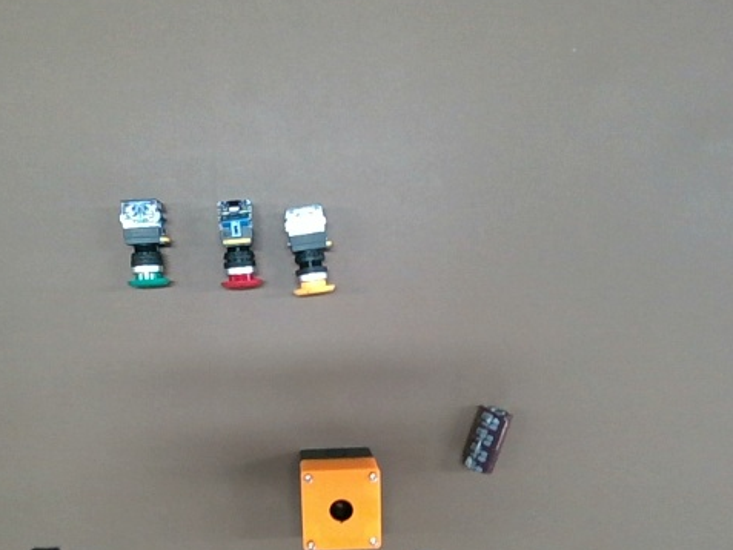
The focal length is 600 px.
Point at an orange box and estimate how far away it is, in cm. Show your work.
Pixel: (337, 478)
Opposite edges: (302, 500), (380, 497)
Span in pixels = √((380 − 302)² + (500 − 497)²) = 78 px
Physical span ≈ 7.1 cm
Distance = focal length × physical span / span in pixels = 600 × 7.1 / 78 = 54.6 cm
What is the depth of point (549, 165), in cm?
54.9
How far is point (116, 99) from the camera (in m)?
0.544
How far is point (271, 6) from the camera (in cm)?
52.9
